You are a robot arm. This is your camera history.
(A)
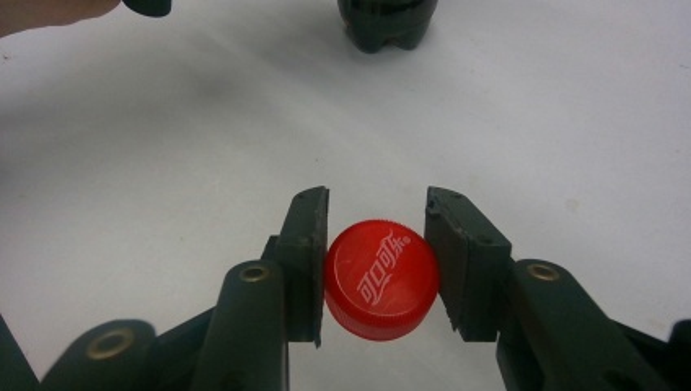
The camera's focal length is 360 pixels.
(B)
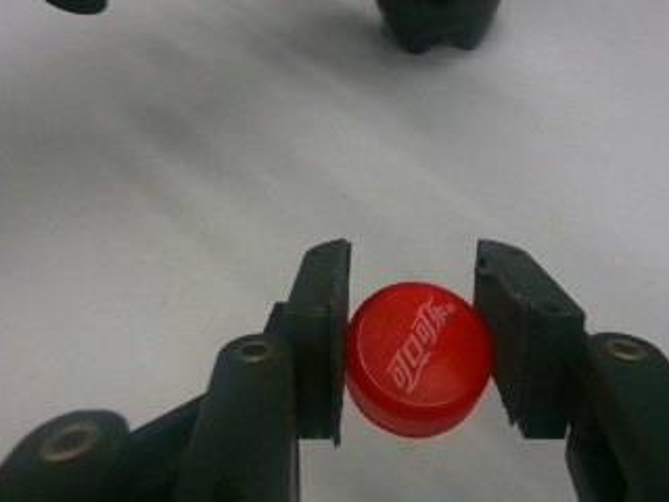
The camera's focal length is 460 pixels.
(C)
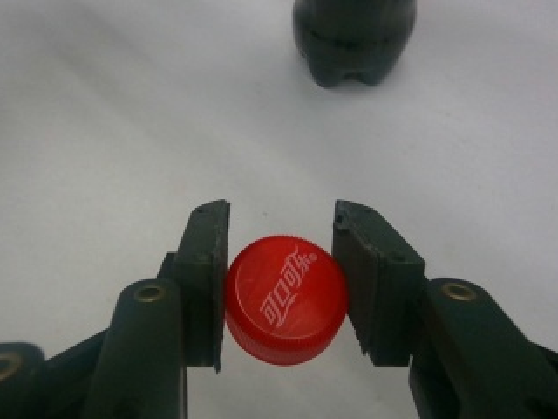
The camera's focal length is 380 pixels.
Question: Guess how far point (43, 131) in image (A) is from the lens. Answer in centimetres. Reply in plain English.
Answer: The range from the camera to point (43, 131) in image (A) is 22.5 cm.

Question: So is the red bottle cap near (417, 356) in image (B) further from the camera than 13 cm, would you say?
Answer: no

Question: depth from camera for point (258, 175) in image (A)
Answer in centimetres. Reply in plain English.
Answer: The distance between the camera and point (258, 175) in image (A) comes out to 19.6 cm.

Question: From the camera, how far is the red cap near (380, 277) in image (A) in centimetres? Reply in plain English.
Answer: The camera sees the red cap near (380, 277) in image (A) at a depth of 8.3 cm.

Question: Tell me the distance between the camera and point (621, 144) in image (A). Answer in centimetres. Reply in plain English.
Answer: The estimated depth of point (621, 144) in image (A) from the camera is 18.2 cm.

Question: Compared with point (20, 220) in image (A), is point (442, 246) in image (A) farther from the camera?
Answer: no

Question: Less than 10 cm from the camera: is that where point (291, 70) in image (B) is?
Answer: no

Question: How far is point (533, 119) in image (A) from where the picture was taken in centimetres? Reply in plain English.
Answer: The depth of point (533, 119) in image (A) is 19.4 cm.

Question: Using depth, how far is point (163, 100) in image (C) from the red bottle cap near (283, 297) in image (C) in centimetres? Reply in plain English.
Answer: Measured point to point, point (163, 100) in image (C) and the red bottle cap near (283, 297) in image (C) are 16.7 cm apart.

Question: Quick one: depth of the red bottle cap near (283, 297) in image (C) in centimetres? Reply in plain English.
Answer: Along the camera's viewing axis, the red bottle cap near (283, 297) in image (C) is 8.4 cm out.

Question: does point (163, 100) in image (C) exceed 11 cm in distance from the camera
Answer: yes

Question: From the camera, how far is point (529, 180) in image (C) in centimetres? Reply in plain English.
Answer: The distance from the camera to point (529, 180) in image (C) is 18.6 cm.

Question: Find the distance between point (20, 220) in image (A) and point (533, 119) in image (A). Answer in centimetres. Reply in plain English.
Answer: The Euclidean distance from point (20, 220) in image (A) to point (533, 119) in image (A) measures 29.1 cm.

